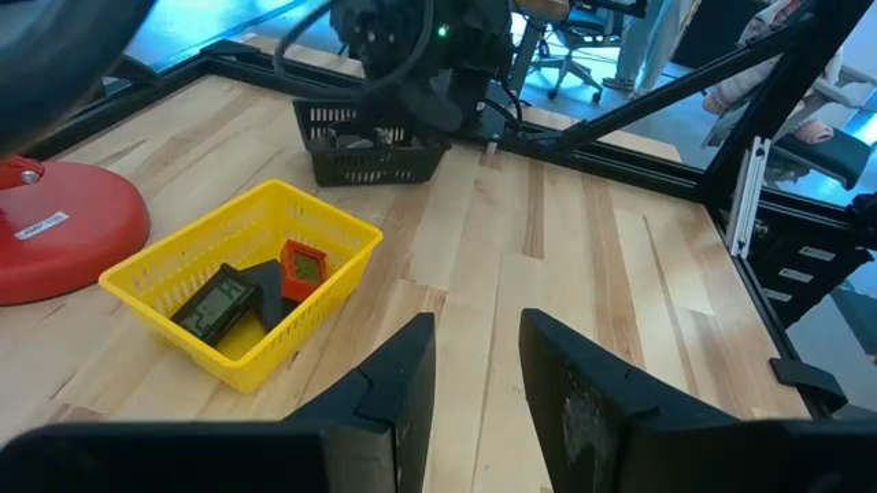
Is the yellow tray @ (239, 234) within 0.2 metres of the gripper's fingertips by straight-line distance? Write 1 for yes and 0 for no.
0
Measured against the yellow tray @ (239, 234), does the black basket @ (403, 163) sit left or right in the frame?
right
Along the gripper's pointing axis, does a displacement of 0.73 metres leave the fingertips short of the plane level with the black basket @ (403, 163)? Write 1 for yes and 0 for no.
0
